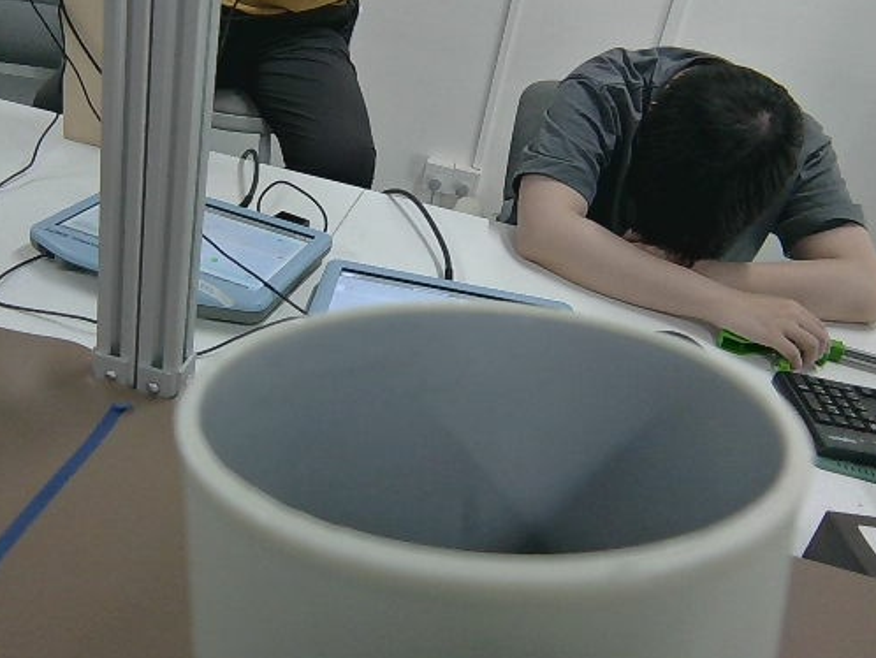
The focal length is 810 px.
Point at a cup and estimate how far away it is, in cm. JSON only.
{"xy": [430, 486], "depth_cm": 14.7}
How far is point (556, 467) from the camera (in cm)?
14.1
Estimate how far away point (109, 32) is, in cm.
48.3
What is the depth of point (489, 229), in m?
1.21
